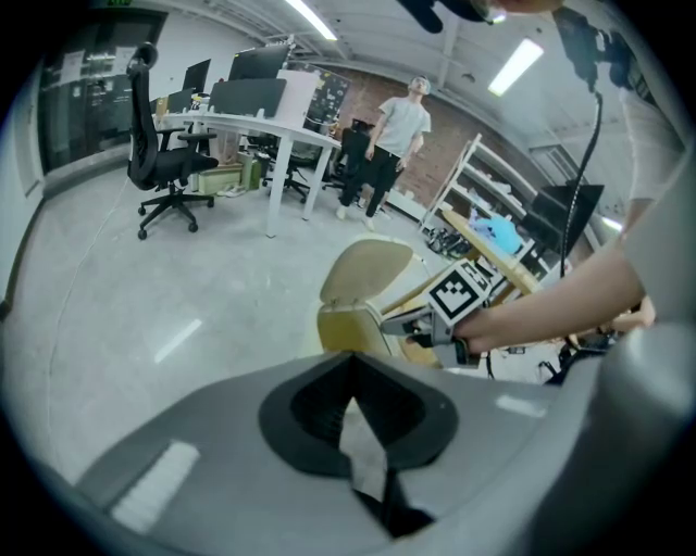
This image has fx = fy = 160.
How much distance lies between point (494, 203) and point (204, 337), point to point? Use inches. Number only. 172.3
distance from camera to point (494, 203)? Use inches. Number only. 100.0
Checking: how far is point (256, 275) from my camera right now? Use inches. Number only. 34.1
What's the straight distance from point (291, 138) over to point (293, 139)? Use inches. Number only. 0.6
How far away from the viewer does point (204, 337) sit? Use inches. Number only. 20.8
what's the real distance point (452, 274) to point (256, 275)
Use inches. Number only. 37.3
how far away is point (293, 139) from the camera in this shot
Use inches. Number only. 29.8
